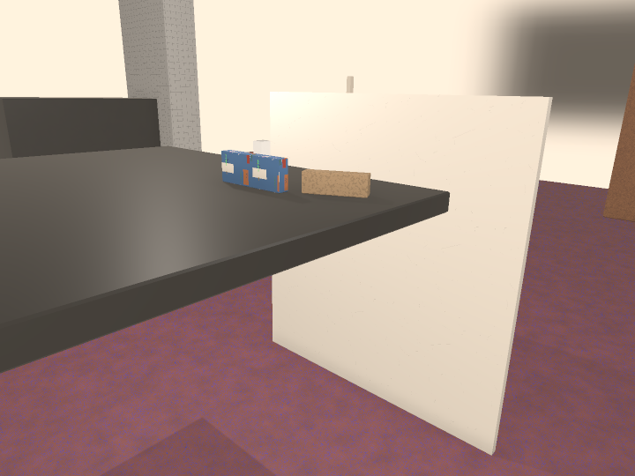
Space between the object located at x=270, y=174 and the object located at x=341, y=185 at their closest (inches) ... 0.8 inches
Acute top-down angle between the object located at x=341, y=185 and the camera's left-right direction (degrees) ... 15°
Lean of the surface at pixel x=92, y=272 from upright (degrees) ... 90°
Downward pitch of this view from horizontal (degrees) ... 17°
